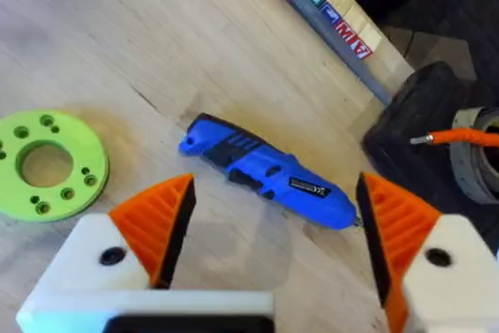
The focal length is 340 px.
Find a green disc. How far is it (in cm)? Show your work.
Pixel: (33, 128)
Opposite edges: (40, 110), (40, 220)
Span in pixels = 220 - 110 = 110 px
Real span ≈ 8.6 cm
Depth = focal length × real span / span in pixels = 340 × 8.6 / 110 = 26.6 cm
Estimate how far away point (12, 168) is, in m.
0.256
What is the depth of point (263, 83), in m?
0.393
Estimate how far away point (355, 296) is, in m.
0.405
